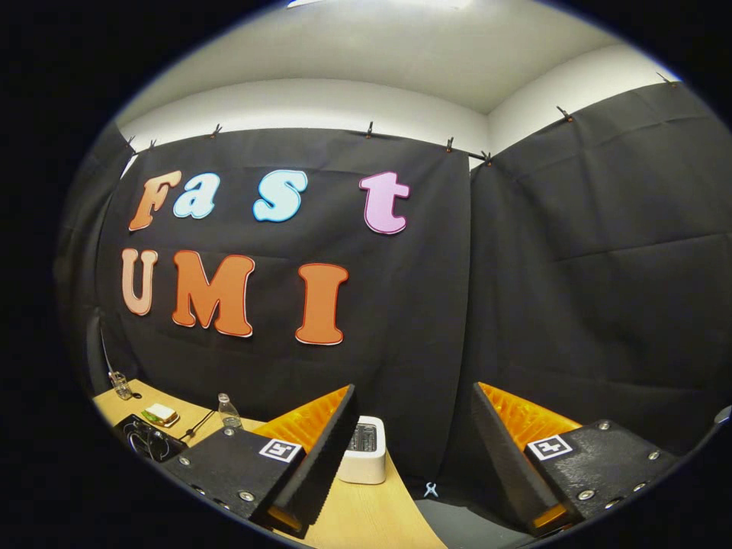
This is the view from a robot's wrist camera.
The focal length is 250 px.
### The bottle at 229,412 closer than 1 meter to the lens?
Yes.

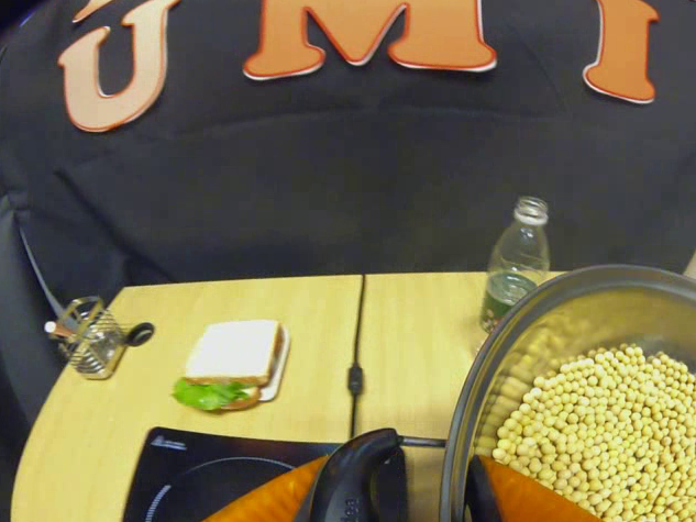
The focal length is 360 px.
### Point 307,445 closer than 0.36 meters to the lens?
Yes.

